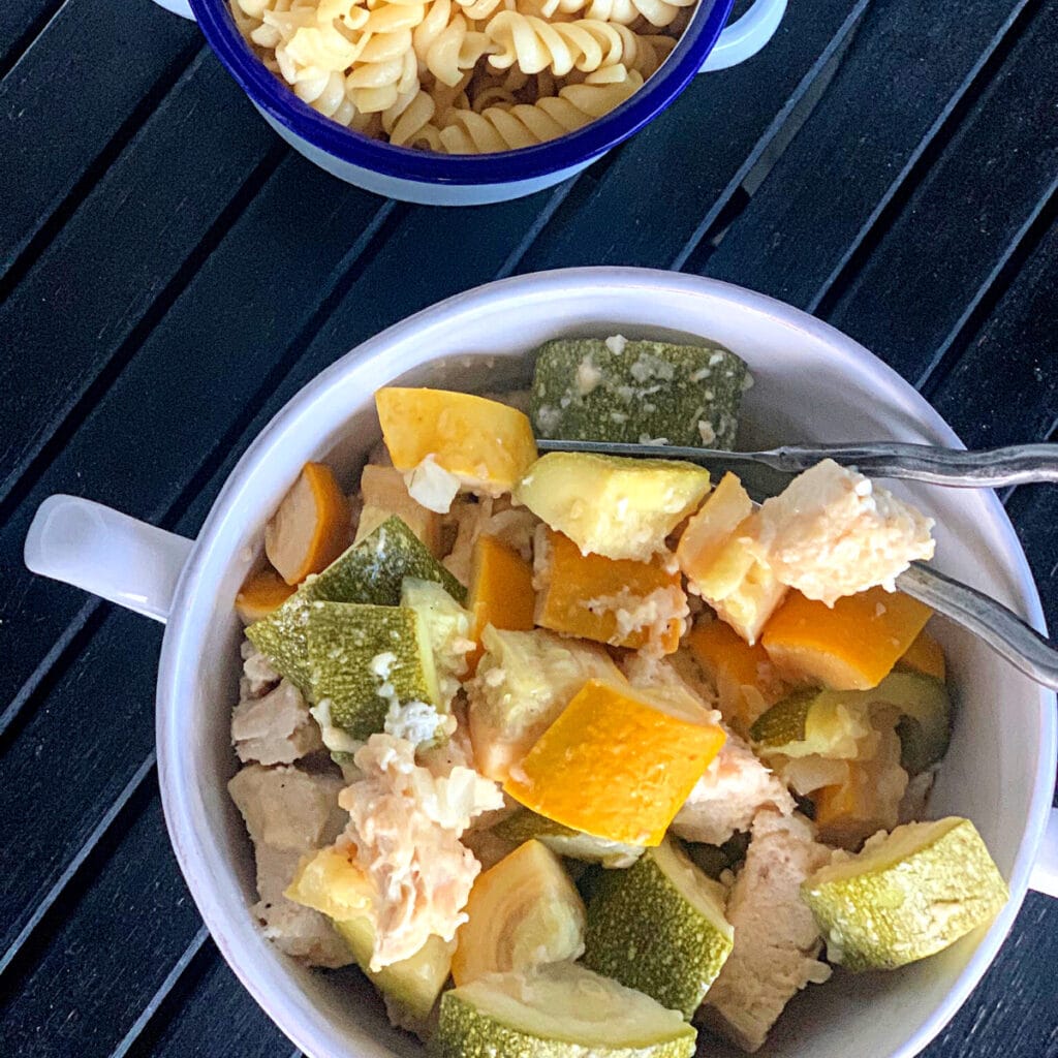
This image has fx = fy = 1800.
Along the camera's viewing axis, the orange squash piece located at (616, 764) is 29 cm out.
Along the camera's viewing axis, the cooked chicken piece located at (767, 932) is 31 cm out.
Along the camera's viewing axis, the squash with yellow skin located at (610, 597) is 31 cm out.
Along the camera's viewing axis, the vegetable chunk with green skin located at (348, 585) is 30 cm out.
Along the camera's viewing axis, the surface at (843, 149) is 36 cm out.
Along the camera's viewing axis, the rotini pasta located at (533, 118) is 33 cm out.
